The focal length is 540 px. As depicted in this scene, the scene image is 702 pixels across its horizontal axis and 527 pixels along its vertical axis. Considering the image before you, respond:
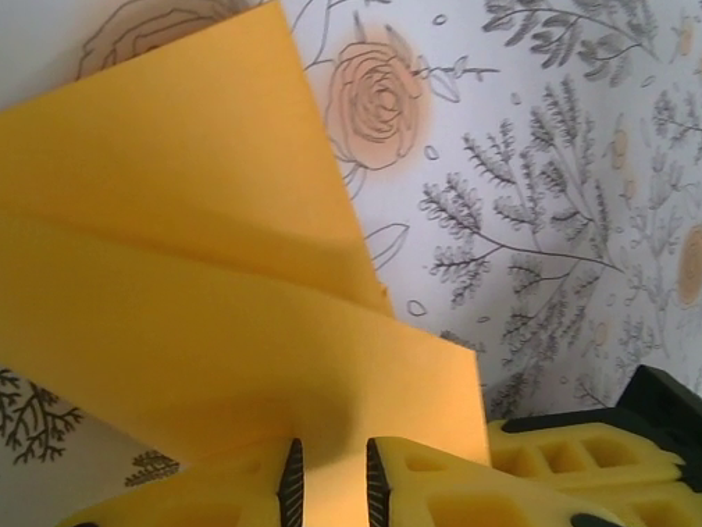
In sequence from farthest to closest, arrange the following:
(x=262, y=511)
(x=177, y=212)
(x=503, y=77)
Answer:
(x=503, y=77)
(x=177, y=212)
(x=262, y=511)

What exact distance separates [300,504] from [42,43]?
7.9 centimetres

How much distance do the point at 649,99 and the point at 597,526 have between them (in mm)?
191

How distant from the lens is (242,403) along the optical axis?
9.4 centimetres

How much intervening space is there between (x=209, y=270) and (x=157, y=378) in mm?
19

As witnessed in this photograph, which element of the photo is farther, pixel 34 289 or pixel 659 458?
pixel 659 458

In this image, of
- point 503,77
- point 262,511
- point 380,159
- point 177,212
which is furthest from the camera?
point 503,77

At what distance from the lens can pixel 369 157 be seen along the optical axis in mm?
115

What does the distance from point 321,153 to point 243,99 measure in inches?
0.74

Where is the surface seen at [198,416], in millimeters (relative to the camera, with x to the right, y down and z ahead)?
(-26, 26, 91)

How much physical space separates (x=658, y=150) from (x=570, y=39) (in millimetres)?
82

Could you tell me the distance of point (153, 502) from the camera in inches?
2.63

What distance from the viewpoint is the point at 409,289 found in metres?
0.13

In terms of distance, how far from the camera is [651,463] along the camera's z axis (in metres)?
0.13

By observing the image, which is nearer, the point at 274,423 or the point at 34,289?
the point at 34,289

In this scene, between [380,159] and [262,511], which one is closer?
[262,511]

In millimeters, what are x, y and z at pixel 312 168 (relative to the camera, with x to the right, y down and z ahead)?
(-7, -17, 100)

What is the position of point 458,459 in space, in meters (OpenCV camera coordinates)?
(0.015, 0.028, 0.079)

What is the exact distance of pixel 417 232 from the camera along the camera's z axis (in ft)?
0.42

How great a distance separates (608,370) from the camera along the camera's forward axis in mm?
215

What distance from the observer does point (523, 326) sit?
0.546ft

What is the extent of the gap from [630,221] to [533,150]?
7.7 cm

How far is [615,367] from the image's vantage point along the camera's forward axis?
21.9 centimetres
